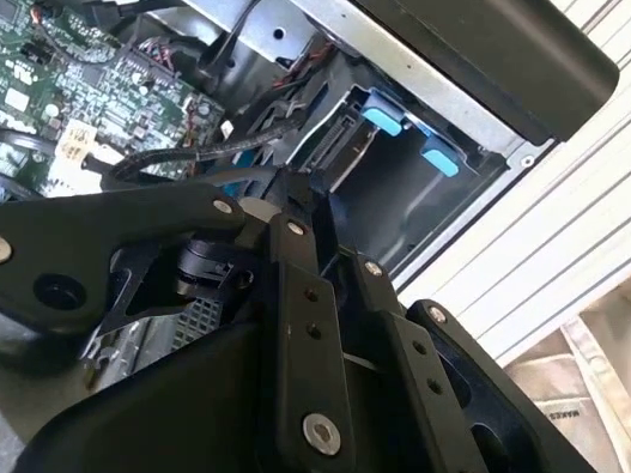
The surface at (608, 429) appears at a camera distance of 22.4 in.
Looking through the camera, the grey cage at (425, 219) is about 8.9 in away.
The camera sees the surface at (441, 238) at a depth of 8.1 in.
